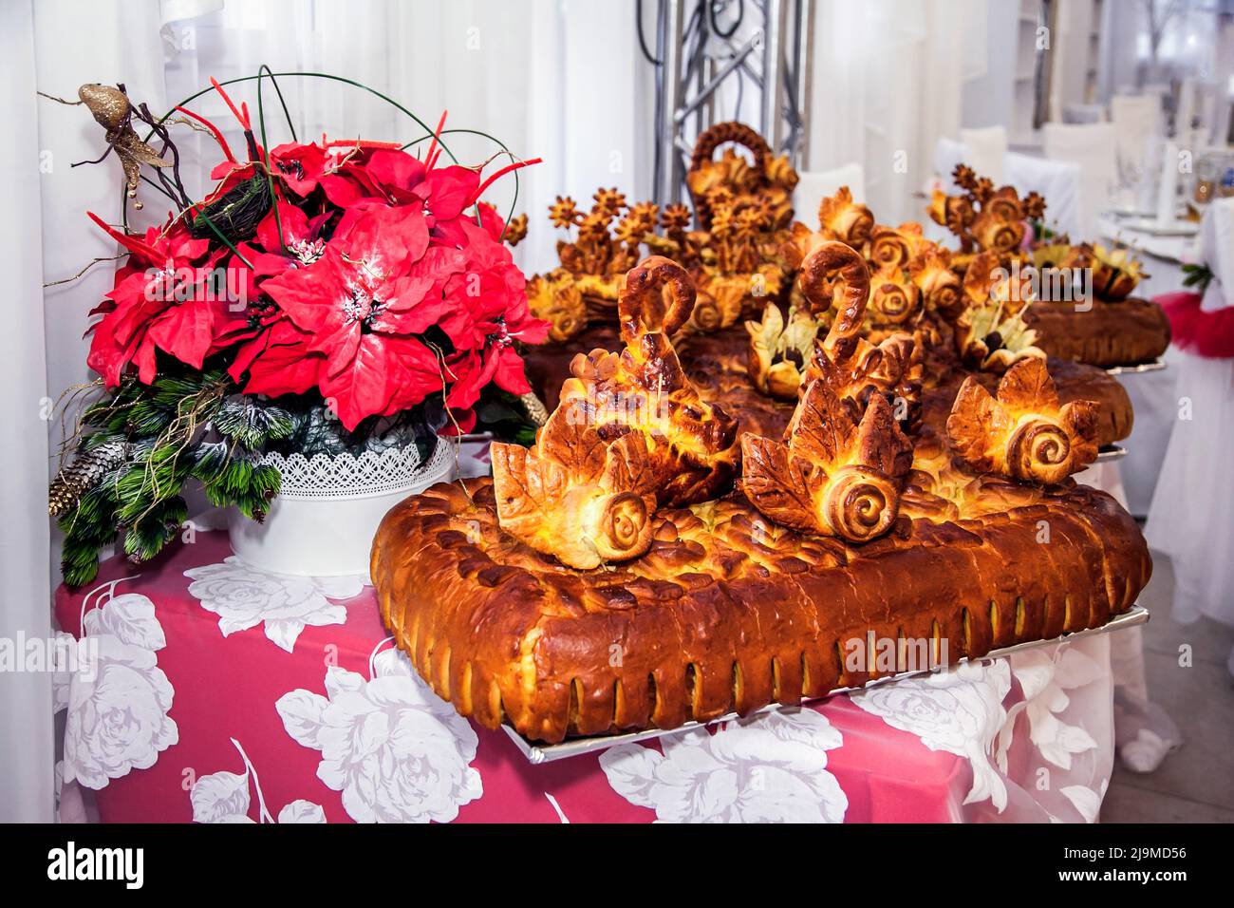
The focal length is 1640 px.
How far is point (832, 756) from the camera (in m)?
1.166
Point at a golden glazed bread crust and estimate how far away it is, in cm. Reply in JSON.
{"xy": [729, 603], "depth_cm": 113.3}
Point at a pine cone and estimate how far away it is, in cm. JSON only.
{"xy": [83, 475], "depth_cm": 129.1}
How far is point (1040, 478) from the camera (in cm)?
129.1
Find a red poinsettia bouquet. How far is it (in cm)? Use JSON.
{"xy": [284, 317], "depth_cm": 124.0}
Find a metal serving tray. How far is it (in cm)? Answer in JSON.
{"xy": [649, 734], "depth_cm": 111.3}
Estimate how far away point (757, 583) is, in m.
1.152
